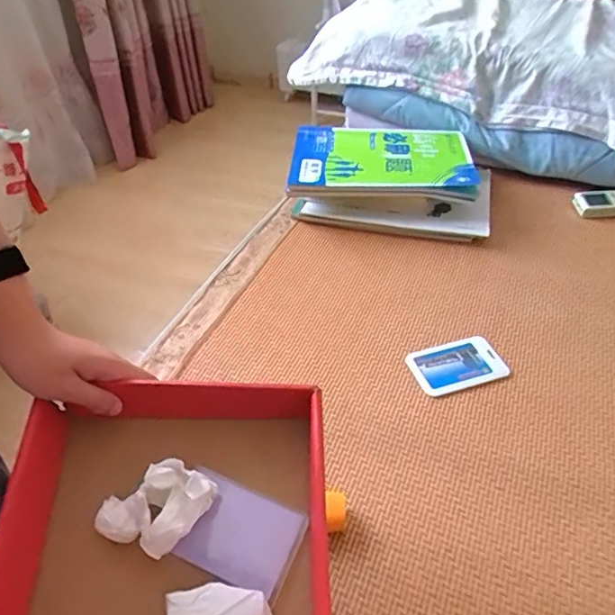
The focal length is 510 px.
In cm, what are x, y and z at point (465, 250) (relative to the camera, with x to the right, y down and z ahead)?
(24.5, -8.8, 79.1)

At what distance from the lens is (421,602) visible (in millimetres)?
429

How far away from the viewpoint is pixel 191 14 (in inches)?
85.61

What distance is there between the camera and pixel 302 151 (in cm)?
89.3

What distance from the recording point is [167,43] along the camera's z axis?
6.921 feet

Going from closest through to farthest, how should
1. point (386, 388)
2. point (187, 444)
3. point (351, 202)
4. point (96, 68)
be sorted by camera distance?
point (187, 444) → point (386, 388) → point (351, 202) → point (96, 68)

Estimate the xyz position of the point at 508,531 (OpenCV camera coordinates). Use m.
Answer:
(0.185, 0.207, 0.469)

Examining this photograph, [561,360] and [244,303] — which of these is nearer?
[561,360]

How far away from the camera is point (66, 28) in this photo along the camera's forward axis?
1737 mm

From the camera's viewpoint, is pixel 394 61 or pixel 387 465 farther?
pixel 394 61

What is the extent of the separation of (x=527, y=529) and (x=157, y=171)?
2.007 meters

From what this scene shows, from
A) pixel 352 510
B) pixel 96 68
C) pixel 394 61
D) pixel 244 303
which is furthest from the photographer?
pixel 96 68

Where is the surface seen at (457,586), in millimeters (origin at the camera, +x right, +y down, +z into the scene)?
(129, 240, 438)

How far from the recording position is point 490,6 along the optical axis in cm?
103.1

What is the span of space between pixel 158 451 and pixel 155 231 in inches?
65.33

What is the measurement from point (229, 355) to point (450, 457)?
0.282 meters

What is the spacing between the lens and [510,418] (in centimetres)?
55.7

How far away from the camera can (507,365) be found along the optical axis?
614 millimetres

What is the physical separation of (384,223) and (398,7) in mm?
553

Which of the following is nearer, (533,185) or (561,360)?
(561,360)

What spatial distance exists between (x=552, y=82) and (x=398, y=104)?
255 millimetres

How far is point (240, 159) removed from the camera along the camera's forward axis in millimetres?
2145

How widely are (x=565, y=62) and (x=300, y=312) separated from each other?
653mm
